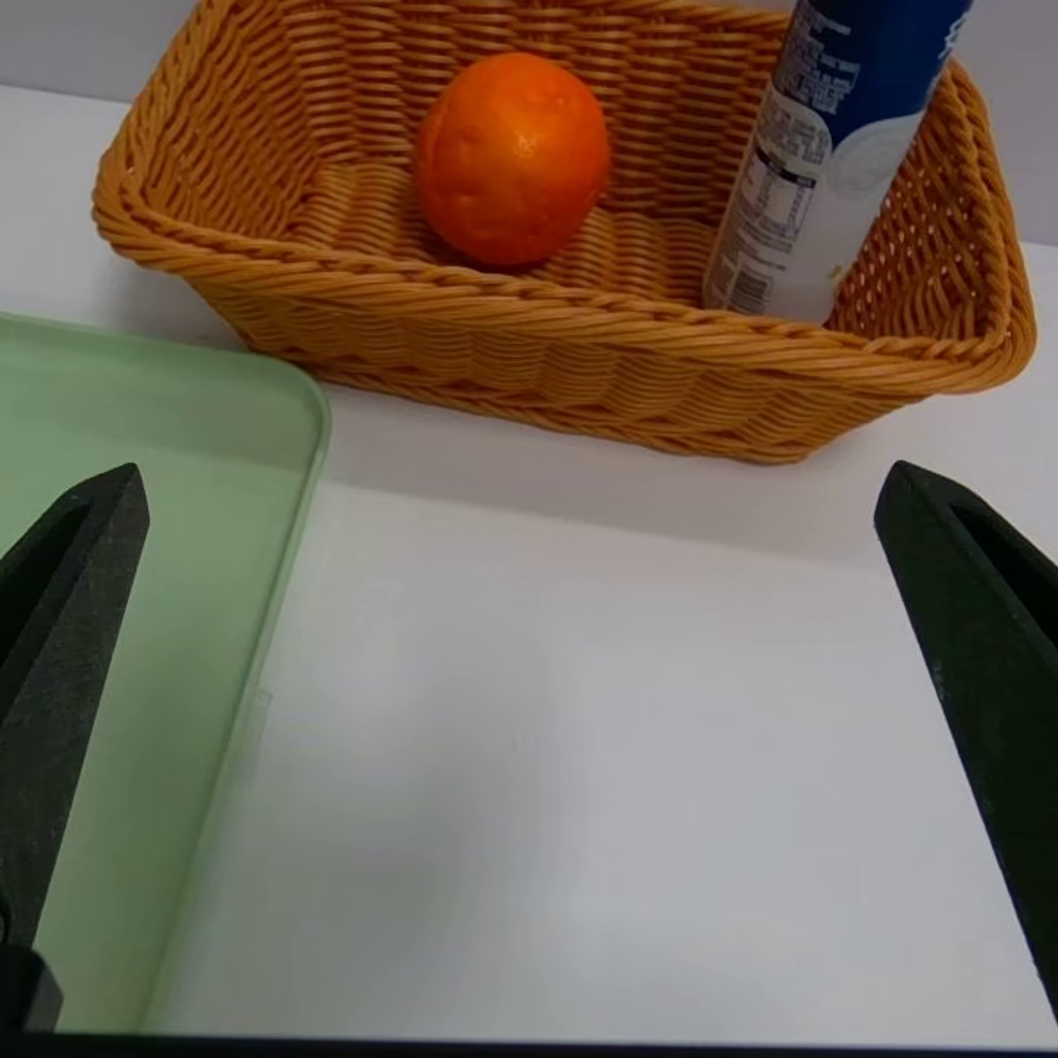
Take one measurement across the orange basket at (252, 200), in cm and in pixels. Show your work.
Physical span ≈ 29.0 cm
Opposite edges: (114, 142), (1024, 276)
Apparent span = √((1024 - 114)² + (276 - 142)²) = 920 px
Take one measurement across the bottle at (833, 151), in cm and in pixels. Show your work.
Physical span ≈ 4.6 cm
Opposite edges: (755, 124), (894, 173)
Apparent span = √((894 - 755)² + (173 - 124)²) = 147 px
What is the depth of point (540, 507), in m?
0.342
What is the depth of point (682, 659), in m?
0.311
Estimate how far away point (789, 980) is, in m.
0.257
